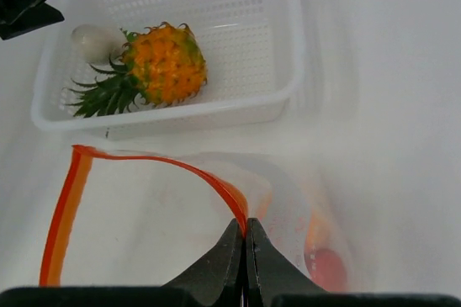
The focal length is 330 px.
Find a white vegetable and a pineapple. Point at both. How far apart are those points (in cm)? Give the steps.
White vegetable: pixel (97, 42), depth ≈ 42.0 cm
Pineapple: pixel (162, 67), depth ≈ 41.8 cm
Difference across the image ≈ 9.2 cm
Depth difference = 42.0 - 41.8 = 0.2 cm
Total distance = sqrt(difference across the image^2 + depth difference^2) = sqrt(9.2^2 + 0.2^2) = 9.2 cm
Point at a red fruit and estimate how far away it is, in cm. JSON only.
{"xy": [325, 265], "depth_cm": 38.1}
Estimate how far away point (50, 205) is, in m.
0.48
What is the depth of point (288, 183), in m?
0.43
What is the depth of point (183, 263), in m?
0.41
